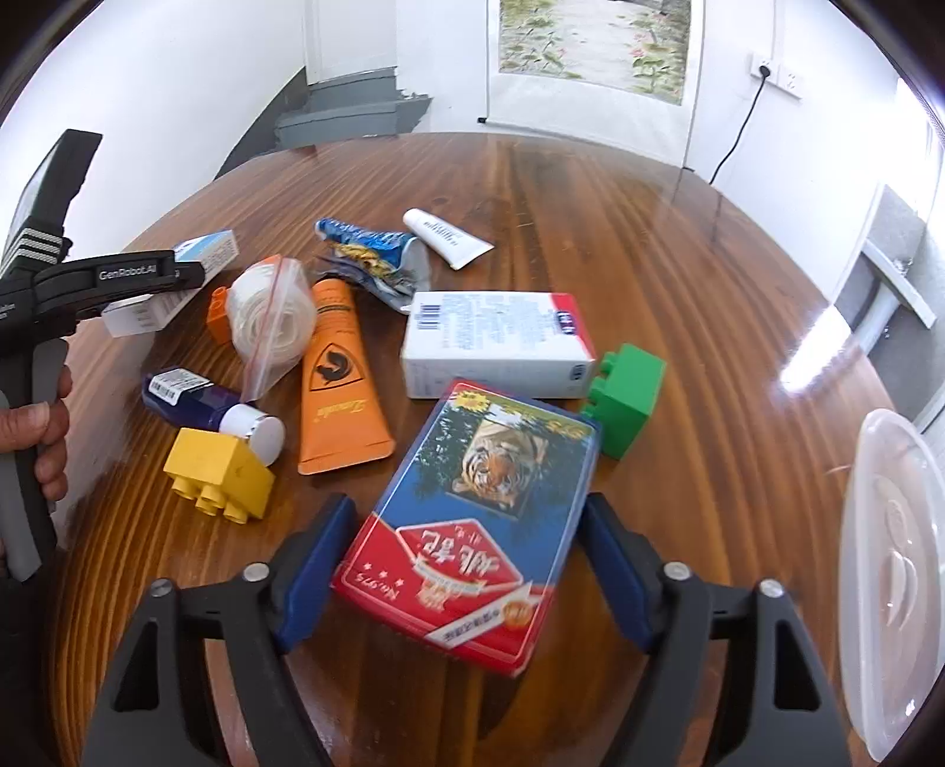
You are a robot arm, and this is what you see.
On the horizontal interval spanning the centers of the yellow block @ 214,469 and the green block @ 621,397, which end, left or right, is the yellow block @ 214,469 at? left
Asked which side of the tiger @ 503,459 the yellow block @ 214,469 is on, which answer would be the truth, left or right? left
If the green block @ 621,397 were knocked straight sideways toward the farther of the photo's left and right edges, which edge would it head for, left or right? left
